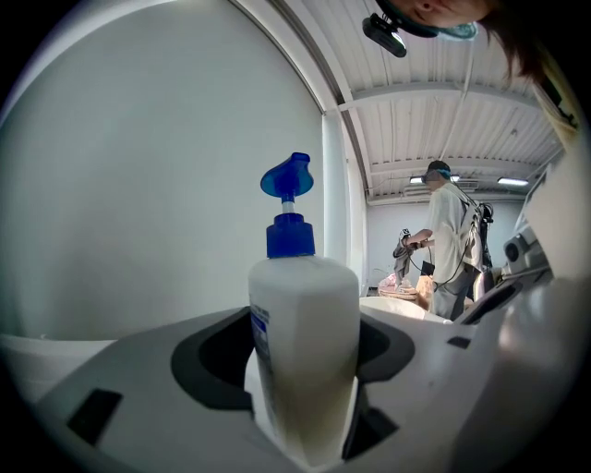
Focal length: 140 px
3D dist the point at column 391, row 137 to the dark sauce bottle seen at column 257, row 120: Not visible.
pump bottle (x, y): column 305, row 341
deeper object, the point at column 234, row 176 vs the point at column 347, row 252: The point at column 347, row 252.
